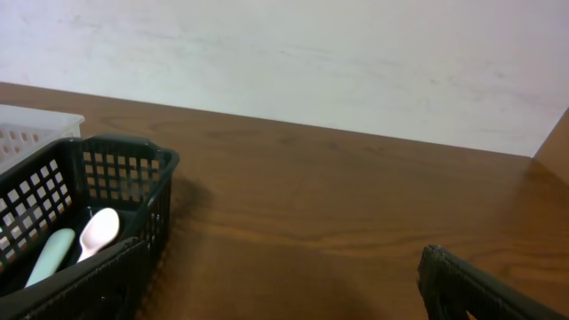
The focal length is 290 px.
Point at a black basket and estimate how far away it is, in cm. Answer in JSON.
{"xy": [93, 173], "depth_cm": 30.9}
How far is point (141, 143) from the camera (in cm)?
29.9
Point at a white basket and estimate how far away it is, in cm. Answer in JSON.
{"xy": [32, 127], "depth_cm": 32.1}
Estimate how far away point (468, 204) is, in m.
0.444
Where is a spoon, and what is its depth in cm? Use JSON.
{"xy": [100, 232], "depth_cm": 28.8}
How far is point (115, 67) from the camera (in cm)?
55.7
